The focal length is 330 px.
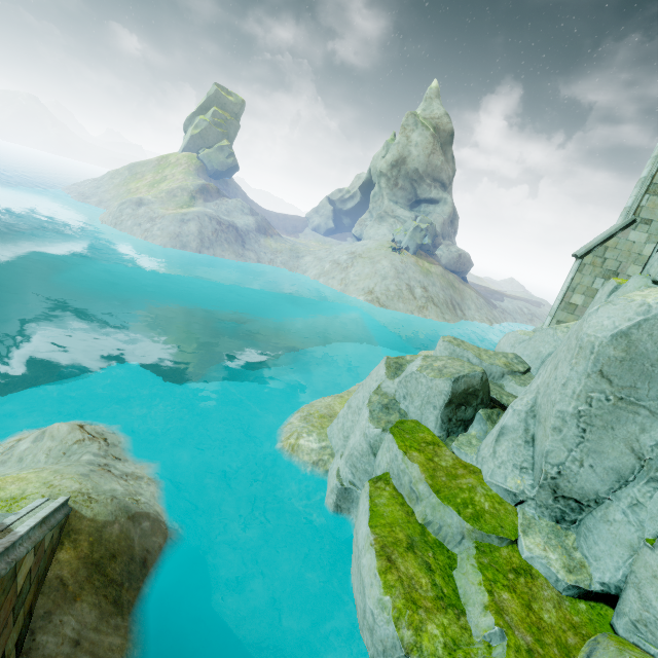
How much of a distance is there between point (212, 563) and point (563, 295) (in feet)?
51.7

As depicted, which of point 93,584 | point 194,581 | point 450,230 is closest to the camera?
point 93,584

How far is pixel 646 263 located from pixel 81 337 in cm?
3716

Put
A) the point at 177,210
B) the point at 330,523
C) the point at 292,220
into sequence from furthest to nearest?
the point at 292,220 → the point at 177,210 → the point at 330,523

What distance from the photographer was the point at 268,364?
26.0m

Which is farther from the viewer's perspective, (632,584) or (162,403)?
(162,403)

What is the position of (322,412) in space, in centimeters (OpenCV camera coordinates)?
(-27, 343, 1348)

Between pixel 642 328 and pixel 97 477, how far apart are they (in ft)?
36.6

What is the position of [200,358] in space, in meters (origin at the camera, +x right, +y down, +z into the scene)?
(-11.20, 2.56, 28.80)

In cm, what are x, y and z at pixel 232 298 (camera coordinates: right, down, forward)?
(-1046, -330, 3581)

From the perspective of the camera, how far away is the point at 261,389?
15.4 meters

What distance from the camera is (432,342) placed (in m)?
38.1

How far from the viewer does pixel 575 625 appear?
208 inches

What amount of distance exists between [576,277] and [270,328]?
1029 inches

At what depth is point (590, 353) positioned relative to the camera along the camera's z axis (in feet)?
19.1

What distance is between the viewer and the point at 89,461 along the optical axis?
8.12 metres

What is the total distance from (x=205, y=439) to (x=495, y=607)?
9.28m

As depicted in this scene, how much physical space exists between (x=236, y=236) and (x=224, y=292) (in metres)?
11.8

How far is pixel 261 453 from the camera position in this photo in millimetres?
11352

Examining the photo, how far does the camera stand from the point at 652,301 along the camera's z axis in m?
5.45

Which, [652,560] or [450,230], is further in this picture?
[450,230]

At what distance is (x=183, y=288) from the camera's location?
114 feet
